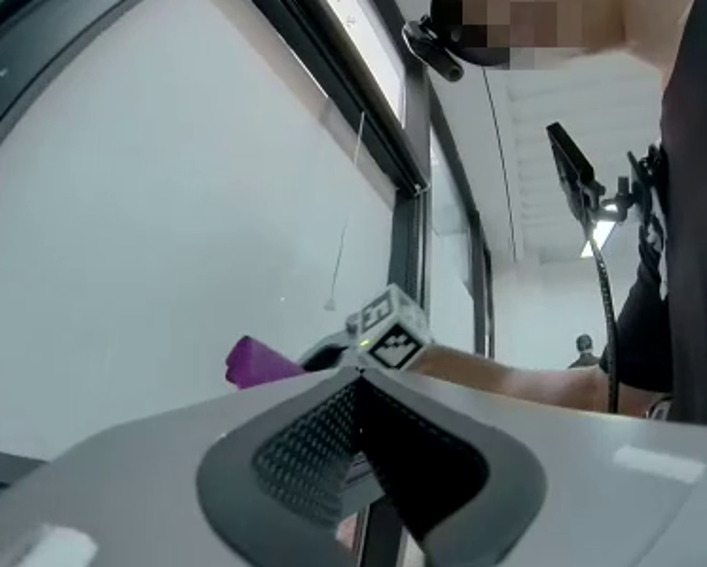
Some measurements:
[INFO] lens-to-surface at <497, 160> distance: 1880 millimetres
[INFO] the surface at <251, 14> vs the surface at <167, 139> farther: the surface at <251, 14>
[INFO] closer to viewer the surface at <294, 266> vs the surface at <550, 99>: the surface at <294, 266>
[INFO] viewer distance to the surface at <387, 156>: 709 millimetres
